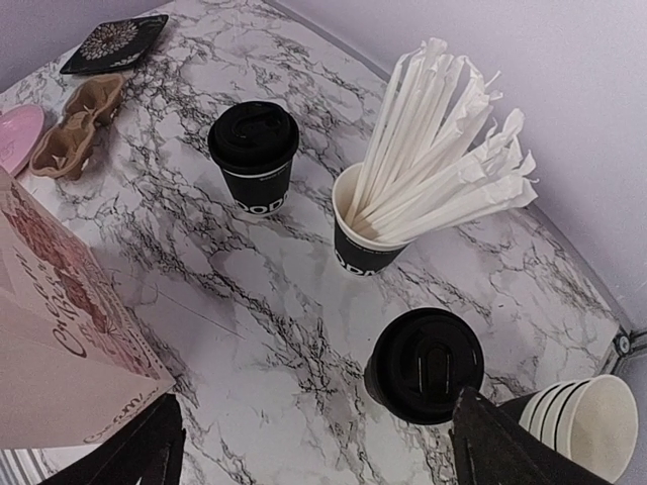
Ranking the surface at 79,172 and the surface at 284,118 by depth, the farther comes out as the surface at 79,172.
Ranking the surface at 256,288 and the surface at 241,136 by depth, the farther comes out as the surface at 256,288.
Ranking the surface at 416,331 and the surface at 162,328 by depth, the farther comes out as the surface at 162,328.
